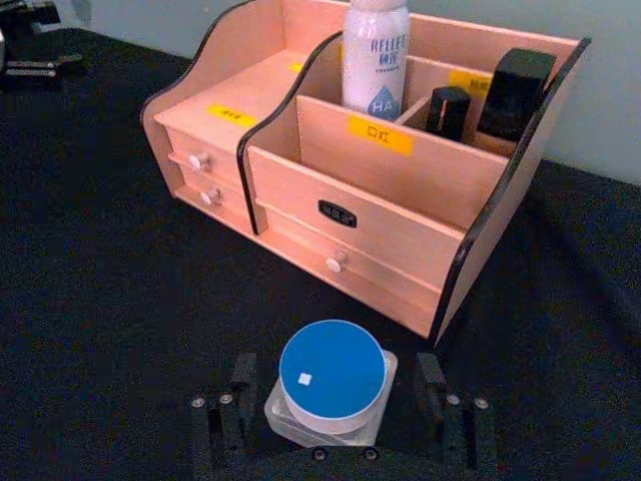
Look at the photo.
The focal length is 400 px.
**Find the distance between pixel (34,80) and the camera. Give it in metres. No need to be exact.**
0.33m

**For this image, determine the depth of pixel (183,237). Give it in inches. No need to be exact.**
14in

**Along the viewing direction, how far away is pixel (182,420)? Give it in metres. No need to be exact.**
0.24m

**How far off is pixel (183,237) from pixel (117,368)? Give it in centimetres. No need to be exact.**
12cm

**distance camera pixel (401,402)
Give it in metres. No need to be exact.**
0.24m

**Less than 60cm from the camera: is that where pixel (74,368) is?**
Yes

